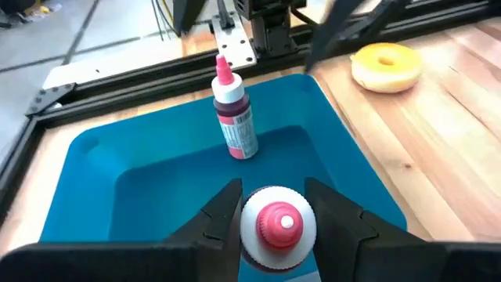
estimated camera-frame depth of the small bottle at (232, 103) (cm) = 23
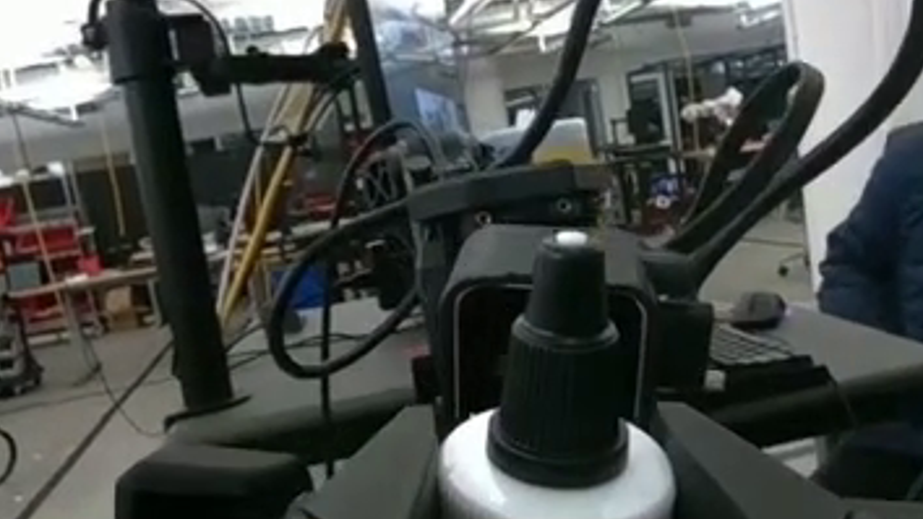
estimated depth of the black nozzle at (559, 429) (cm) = 9
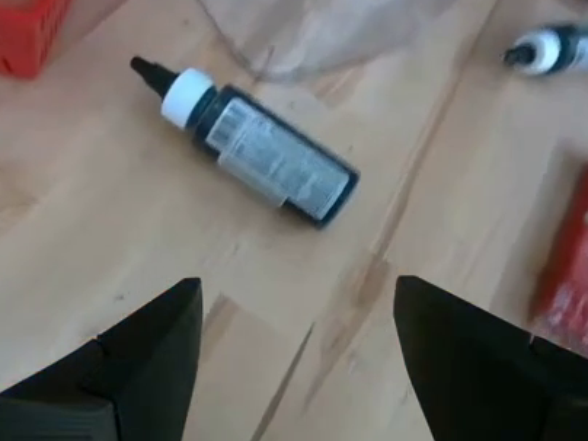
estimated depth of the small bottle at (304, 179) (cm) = 21
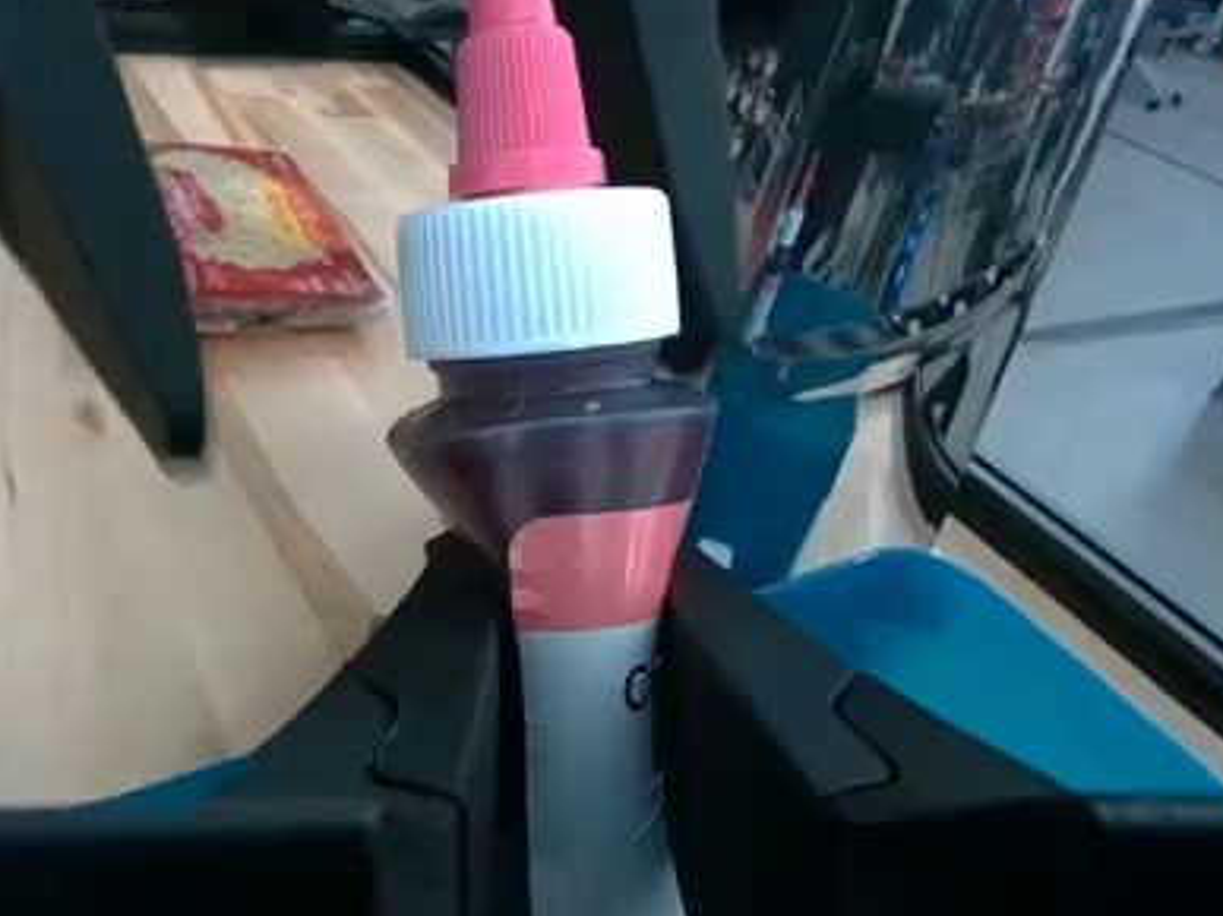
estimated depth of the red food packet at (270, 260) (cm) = 40
